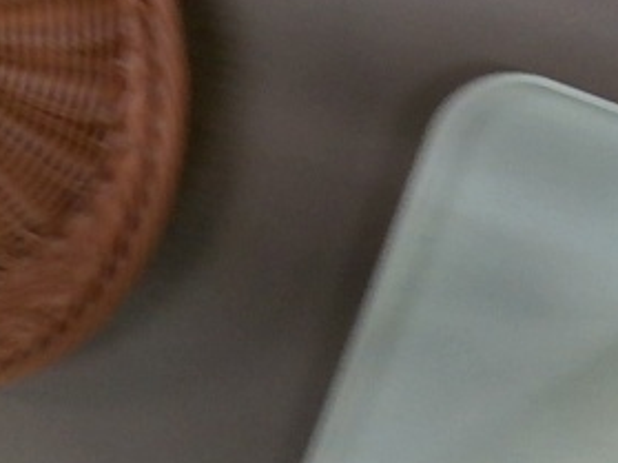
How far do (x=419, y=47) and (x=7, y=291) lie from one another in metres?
0.205

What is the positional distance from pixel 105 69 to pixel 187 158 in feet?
0.159

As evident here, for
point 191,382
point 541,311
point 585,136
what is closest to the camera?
point 585,136

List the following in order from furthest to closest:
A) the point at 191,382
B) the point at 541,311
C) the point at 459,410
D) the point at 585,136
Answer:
the point at 191,382 > the point at 459,410 > the point at 541,311 > the point at 585,136

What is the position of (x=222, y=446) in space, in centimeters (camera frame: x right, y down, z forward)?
(-4.1, 10.4, 41.6)

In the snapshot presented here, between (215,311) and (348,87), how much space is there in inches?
4.70

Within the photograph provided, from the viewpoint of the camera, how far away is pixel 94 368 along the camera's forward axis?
0.414 metres

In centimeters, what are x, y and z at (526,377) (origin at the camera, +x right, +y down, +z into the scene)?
(9.5, 6.4, 36.8)

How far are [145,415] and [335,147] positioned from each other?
0.167 m

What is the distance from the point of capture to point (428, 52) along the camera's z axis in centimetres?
33.1

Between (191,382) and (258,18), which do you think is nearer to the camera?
(258,18)

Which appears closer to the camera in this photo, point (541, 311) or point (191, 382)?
point (541, 311)

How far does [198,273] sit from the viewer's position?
38.4 cm

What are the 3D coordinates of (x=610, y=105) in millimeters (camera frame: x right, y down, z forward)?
(114, -47, 319)

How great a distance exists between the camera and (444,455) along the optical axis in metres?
0.390

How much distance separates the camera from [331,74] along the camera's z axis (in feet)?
1.119

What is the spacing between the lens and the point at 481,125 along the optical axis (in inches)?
13.14

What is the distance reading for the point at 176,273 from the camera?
38.7cm

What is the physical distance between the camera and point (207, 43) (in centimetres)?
34.7

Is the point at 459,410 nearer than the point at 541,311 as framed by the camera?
No

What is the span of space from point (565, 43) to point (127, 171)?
170 mm

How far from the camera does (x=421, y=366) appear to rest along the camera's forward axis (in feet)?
1.235

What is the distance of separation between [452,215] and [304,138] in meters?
0.068
